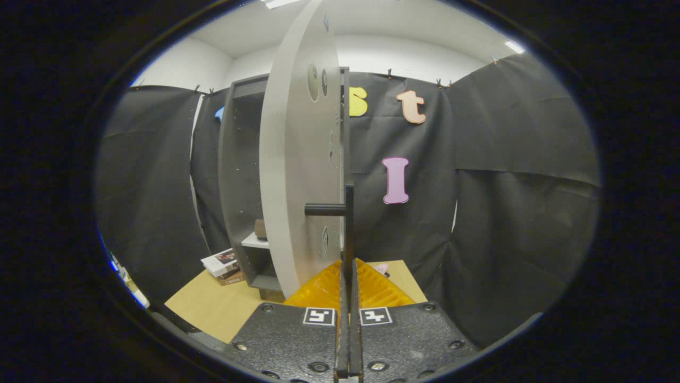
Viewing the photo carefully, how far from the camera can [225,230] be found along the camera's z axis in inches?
34.23

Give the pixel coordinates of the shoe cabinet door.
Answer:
[298, 159]

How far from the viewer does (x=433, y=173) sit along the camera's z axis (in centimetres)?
90.2

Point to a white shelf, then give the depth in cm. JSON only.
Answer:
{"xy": [255, 241], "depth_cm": 49.3}

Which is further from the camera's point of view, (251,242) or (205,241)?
(205,241)

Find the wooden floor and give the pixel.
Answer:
(213,306)

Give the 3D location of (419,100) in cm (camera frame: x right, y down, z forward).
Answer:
(46.1, -65.6, 82.4)

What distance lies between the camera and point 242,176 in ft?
1.675

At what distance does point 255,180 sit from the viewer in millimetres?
596

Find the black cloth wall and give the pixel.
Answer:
(504, 202)

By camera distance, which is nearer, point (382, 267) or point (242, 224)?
point (242, 224)

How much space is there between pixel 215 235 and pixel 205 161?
56.6 centimetres

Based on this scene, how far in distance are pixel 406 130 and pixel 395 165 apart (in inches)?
9.94

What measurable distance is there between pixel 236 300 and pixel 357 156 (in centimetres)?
103.2

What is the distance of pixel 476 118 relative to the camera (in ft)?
2.198

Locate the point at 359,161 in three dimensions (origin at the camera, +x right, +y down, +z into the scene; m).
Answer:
(0.078, -0.198, 0.913)

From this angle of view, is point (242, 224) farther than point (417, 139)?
No

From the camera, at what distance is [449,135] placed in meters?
0.869

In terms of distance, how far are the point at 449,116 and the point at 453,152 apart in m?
0.281

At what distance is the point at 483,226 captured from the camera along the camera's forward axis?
28.35 inches

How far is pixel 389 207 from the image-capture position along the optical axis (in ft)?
3.095
